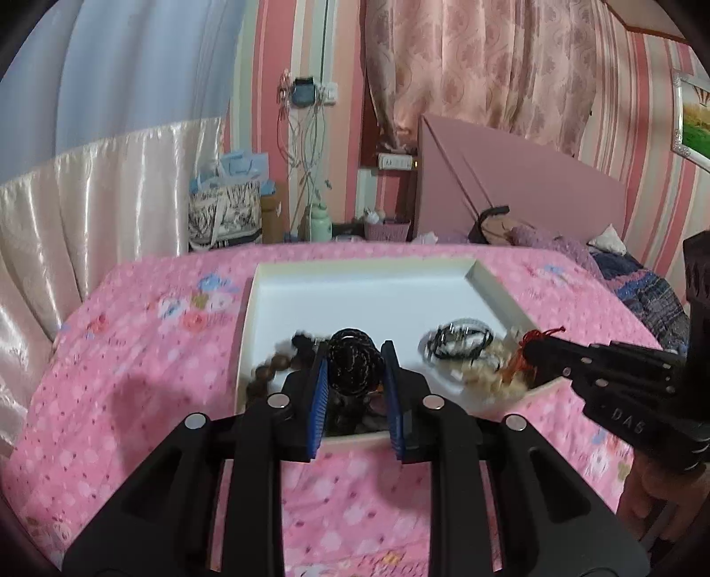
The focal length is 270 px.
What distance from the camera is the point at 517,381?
22.5 centimetres

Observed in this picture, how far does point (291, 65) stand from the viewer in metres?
0.771

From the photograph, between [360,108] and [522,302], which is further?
[360,108]

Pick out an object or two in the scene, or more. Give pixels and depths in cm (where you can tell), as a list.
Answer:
- pink headboard (533, 187): 110.1 cm
- bunched black cord (355, 364)
- brown bead bracelet (262, 377)
- white tray (364, 264): 36.7 cm
- pink floral bedspread (133, 355): 22.0 cm
- red knotted tassel (546, 333)

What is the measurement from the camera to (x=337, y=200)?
1.120m

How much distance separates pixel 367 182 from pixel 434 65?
1.949ft

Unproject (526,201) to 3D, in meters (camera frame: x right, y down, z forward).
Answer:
(0.864, -0.408, 1.123)

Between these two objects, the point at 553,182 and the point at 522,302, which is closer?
the point at 522,302

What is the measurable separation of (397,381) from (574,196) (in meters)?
1.762

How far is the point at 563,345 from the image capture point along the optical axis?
13.5 cm

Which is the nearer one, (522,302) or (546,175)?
(522,302)

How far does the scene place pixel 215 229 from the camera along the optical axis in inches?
25.06

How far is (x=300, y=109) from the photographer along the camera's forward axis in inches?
34.88

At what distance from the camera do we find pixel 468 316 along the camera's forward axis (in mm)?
333

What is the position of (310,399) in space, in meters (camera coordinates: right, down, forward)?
(-0.013, 0.035, 0.078)

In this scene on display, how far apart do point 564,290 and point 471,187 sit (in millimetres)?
802

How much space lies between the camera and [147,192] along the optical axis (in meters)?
0.422

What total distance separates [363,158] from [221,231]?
0.666 m
